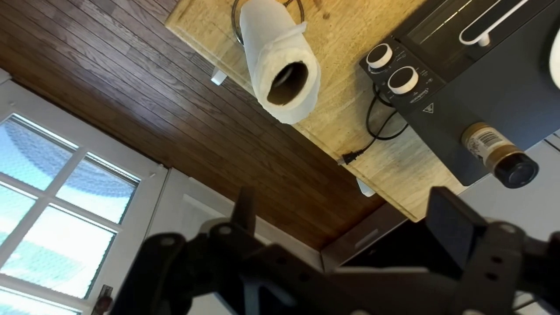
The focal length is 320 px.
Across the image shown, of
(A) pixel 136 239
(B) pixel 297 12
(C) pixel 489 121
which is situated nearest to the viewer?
(C) pixel 489 121

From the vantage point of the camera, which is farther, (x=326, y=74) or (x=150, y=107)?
(x=150, y=107)

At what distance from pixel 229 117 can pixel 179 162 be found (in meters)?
0.426

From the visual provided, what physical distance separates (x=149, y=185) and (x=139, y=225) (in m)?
0.267

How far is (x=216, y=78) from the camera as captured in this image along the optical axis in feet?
2.255

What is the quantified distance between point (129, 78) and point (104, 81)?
12.0 centimetres

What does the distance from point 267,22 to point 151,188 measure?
56.77 inches

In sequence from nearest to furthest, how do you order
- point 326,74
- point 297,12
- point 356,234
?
point 297,12 → point 326,74 → point 356,234

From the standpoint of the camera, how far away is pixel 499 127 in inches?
18.96

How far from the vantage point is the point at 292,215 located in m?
2.236

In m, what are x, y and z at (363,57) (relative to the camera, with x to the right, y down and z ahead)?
(0.151, -0.190, 0.595)

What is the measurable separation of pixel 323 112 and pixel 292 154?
48.29 inches

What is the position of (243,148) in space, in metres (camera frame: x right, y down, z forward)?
(-0.220, -0.065, 1.845)

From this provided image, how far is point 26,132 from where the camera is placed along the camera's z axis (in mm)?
1416

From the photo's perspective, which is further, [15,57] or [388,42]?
[15,57]

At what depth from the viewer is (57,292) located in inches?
43.13

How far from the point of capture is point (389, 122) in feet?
2.323

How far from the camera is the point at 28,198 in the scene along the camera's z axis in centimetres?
123.4

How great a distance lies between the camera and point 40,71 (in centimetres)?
149.1

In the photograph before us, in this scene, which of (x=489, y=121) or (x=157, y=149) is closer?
(x=489, y=121)

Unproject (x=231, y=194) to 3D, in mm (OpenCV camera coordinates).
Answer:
(-323, 225, 2055)

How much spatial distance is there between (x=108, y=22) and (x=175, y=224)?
38.79 inches

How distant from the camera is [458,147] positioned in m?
0.500
